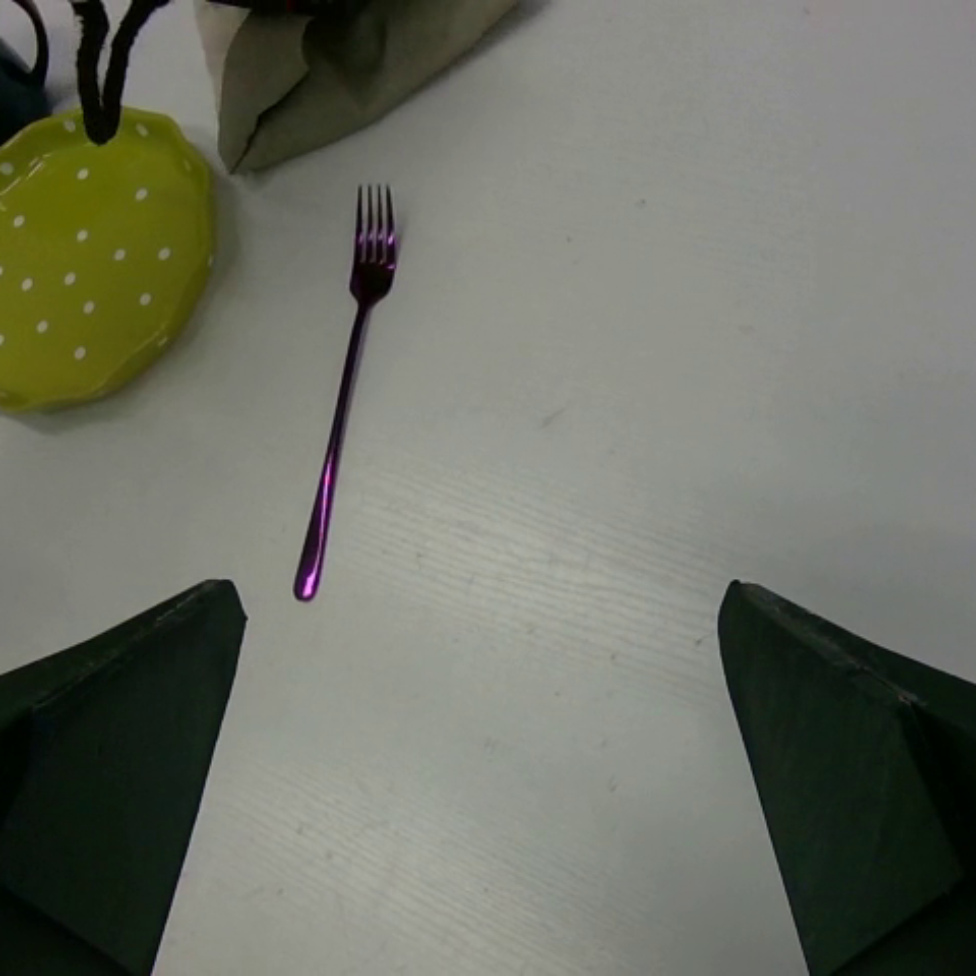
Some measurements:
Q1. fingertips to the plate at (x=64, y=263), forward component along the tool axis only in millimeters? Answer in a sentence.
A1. I'd say 318 mm.

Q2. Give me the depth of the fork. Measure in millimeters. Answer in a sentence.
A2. I'd estimate 400 mm.

